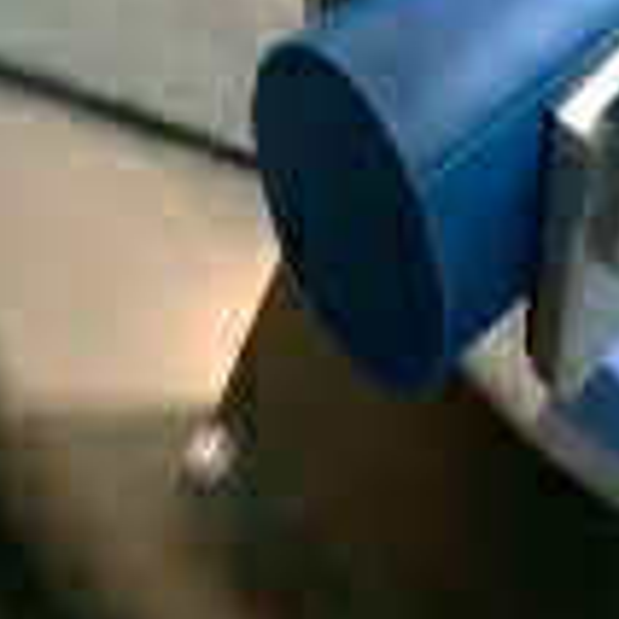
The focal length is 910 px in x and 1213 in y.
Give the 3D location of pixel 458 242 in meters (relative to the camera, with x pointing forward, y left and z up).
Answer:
(0.111, -0.018, 0.006)

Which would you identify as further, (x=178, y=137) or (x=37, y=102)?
(x=178, y=137)

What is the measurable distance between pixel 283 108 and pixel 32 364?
0.121 metres

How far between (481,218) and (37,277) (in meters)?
0.169

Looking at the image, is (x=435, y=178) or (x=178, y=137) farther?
(x=178, y=137)

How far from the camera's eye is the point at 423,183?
0.102 metres

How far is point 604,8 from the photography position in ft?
0.394

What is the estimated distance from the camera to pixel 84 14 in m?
0.368

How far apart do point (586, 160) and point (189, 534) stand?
0.114 meters

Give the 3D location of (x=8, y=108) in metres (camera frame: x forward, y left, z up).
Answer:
(0.328, 0.100, 0.050)

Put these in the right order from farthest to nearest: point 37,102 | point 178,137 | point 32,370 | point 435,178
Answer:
point 178,137
point 37,102
point 32,370
point 435,178

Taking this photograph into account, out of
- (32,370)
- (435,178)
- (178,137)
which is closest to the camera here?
(435,178)

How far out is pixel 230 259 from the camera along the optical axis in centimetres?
34.2

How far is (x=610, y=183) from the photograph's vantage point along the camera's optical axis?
109 millimetres

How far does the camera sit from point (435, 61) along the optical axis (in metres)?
0.109

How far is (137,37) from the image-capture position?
38.9 cm

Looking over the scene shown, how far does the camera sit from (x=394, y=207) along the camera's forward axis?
11.3cm

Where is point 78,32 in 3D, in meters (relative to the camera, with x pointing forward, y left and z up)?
(0.365, 0.085, 0.078)

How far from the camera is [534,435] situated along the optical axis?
0.613 ft

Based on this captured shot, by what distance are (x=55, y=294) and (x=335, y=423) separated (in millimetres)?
84

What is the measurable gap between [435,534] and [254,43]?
28.5 cm

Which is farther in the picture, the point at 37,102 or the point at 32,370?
the point at 37,102

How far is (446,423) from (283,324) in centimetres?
4.9
